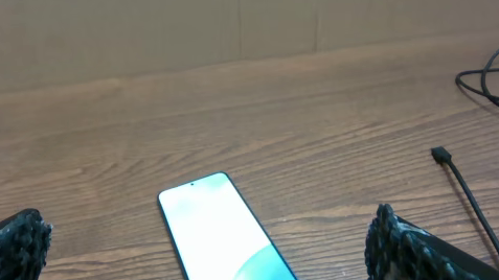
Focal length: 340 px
Viewed through the wrist-mounted camera, the phone is displaced vertically from the gripper's boresight by 152 mm down.
Relative to the jaws, the side-to-side position of the phone is 15 mm to the right.
Measured along the approach axis, the fingertips are short of the phone by 116 mm.
